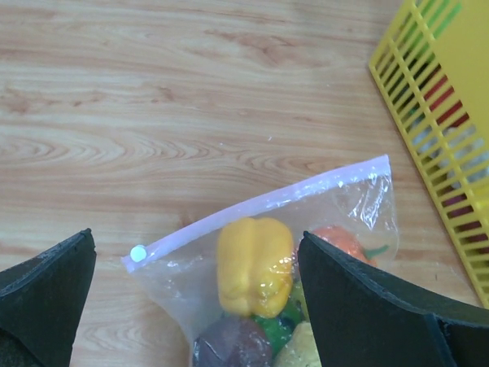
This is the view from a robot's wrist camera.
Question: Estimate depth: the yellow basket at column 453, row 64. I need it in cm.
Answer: approx. 35.7 cm

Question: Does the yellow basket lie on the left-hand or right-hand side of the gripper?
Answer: right

